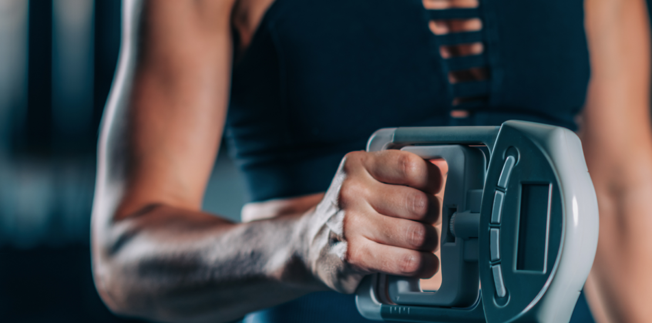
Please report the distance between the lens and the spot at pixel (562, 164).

17.3 inches

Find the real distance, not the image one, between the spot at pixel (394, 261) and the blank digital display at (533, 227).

3.9 inches

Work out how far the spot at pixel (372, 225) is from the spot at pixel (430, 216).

1.5 inches

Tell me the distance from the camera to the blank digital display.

17.8 inches

